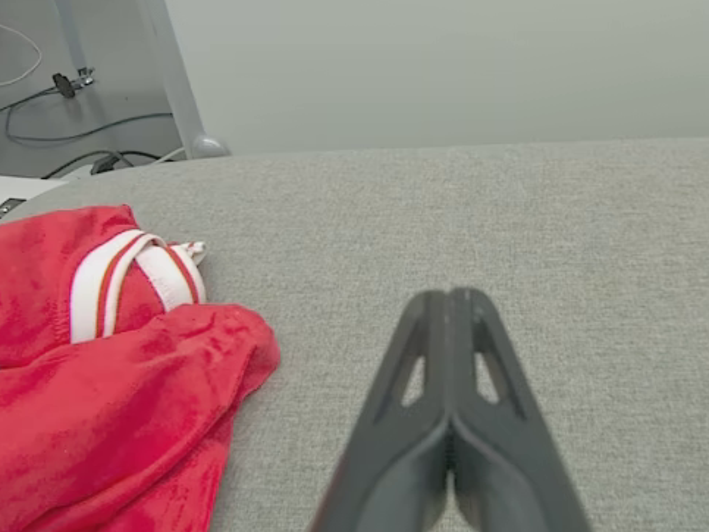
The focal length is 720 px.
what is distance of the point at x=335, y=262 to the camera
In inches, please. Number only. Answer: 14.2
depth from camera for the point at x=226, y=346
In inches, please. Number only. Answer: 12.0
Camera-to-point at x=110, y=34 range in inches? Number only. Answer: 73.3
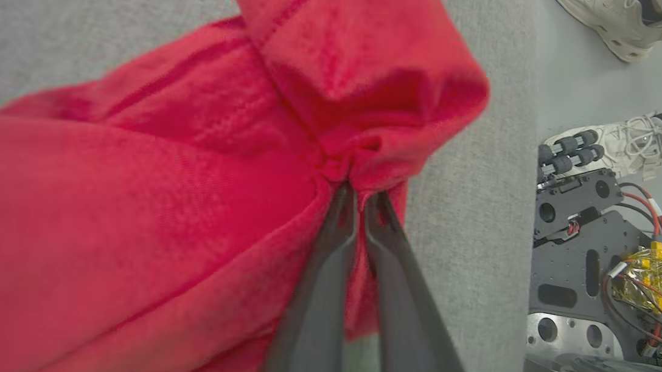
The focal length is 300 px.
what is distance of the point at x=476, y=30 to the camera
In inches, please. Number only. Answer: 6.0
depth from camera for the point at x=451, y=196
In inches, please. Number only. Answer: 5.0
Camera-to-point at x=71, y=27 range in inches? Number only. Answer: 3.7
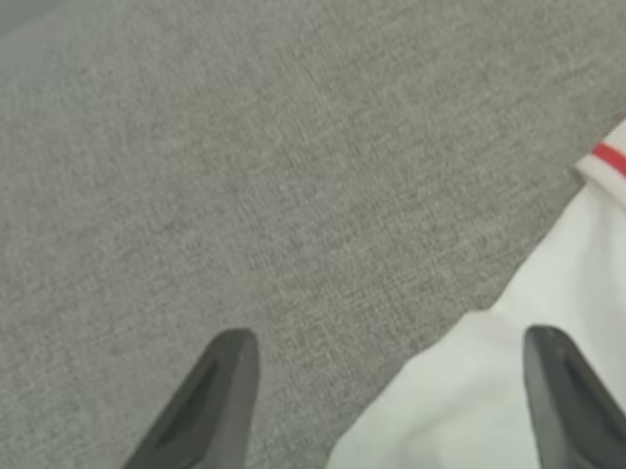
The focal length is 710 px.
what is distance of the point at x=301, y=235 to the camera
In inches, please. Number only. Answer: 6.8
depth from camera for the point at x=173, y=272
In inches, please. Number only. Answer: 7.0
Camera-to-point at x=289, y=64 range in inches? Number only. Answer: 7.8
